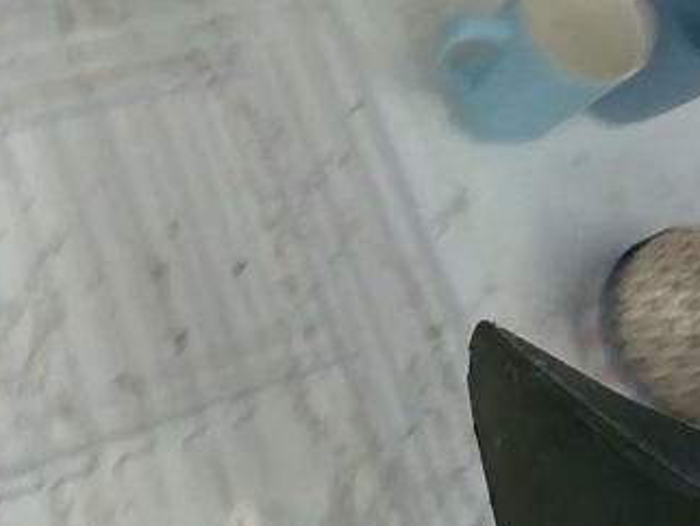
[INFO] distance camera to the brown-white patterned bowl at <698, 329>: 57.4 cm
[INFO] the spot at pixel <368, 498> depth: 49.4 cm
[INFO] the spot at pixel <440, 172>/the dish rack at <90, 287> closer to camera: the dish rack at <90, 287>
